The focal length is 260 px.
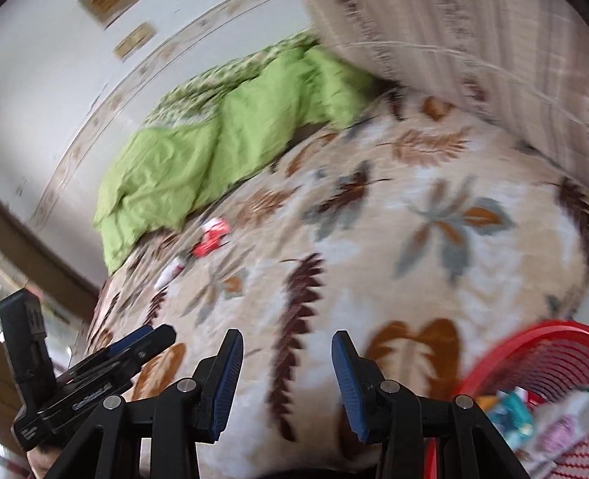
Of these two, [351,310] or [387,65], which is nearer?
[351,310]

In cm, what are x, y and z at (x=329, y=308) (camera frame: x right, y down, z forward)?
(3.8, 7.5, 27.2)

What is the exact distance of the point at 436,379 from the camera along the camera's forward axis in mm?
173

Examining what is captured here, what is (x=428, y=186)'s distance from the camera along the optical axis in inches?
12.54

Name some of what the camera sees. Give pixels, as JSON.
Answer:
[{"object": "red basket", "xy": [564, 419]}]

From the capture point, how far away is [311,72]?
2.089 feet

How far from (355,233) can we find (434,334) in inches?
6.73

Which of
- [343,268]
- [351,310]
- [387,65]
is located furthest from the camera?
[387,65]

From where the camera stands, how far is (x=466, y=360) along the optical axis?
169mm

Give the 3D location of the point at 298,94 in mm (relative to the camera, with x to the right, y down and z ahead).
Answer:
(15, -396, 627)

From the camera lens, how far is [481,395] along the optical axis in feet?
0.434

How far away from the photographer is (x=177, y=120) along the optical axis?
68.0cm

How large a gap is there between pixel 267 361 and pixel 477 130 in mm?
489

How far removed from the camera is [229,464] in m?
0.205

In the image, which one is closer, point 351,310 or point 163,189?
point 351,310

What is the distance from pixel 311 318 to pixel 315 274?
0.204 ft

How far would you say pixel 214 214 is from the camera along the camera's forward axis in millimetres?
648

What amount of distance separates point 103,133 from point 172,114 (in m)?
0.429
